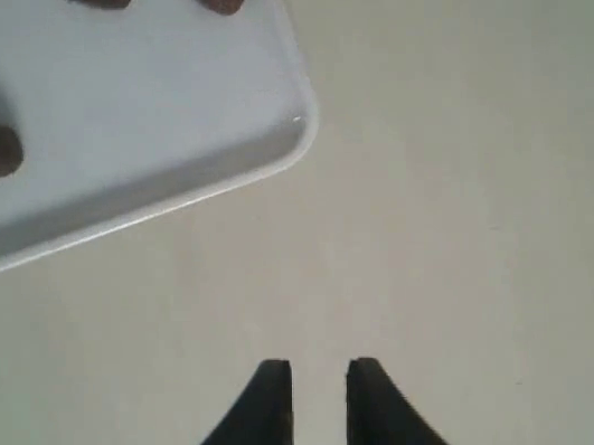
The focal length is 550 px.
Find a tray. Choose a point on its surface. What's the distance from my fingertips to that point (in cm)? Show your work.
Where the fingertips would meet: pixel (321, 401), depth ≈ 12.0 cm
Tray: pixel (160, 124), depth ≈ 27.1 cm
Forward = object depth − fingertip depth = 27.1 − 12.0 = 15.1 cm
Right of the fingertips ≈ -7.7 cm
Down from the fingertips ≈ -9.3 cm
Distance = √(forward² + right² + down²) = √(15.1² + (-7.7)² + (-9.3)²) = 19.3 cm
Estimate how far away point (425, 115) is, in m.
0.308
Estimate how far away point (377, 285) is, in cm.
32.0
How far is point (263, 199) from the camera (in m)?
0.292
